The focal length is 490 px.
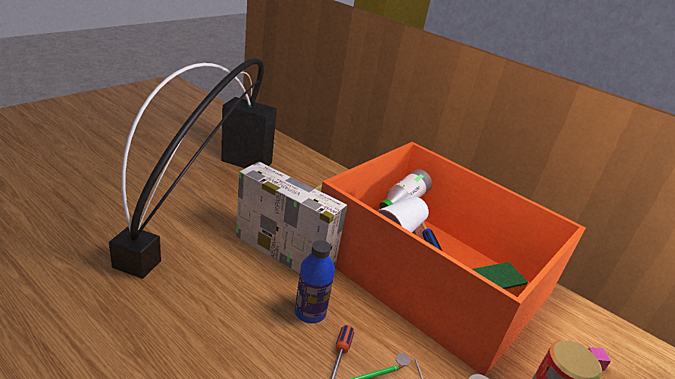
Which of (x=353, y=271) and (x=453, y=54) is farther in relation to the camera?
(x=453, y=54)

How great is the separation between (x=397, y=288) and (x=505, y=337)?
7.75 inches

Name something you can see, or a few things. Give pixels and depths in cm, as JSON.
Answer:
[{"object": "bottle", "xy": [315, 284], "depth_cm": 78.8}, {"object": "box", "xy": [285, 216], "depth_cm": 89.4}, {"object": "screwdriver", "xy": [342, 346], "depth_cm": 78.0}, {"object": "coin", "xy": [403, 359], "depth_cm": 79.8}]

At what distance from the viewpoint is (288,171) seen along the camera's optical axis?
4.096ft

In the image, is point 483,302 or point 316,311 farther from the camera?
point 316,311

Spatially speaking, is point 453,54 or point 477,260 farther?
point 453,54

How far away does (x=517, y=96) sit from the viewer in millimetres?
1274

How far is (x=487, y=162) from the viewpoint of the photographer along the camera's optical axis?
139.4 centimetres

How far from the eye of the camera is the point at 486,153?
54.56 inches

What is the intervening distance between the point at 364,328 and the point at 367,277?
10.2cm

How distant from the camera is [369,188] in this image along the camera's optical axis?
3.417ft

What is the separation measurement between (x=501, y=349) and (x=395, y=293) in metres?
0.195

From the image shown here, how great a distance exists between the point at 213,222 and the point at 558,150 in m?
0.878

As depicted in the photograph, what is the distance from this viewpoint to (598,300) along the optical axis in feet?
4.327

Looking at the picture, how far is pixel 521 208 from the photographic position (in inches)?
38.34

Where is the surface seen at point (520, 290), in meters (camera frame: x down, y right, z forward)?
(0.200, 0.360, 0.959)

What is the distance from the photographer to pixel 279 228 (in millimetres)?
917

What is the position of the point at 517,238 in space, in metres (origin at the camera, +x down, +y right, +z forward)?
(0.100, 0.370, 1.001)
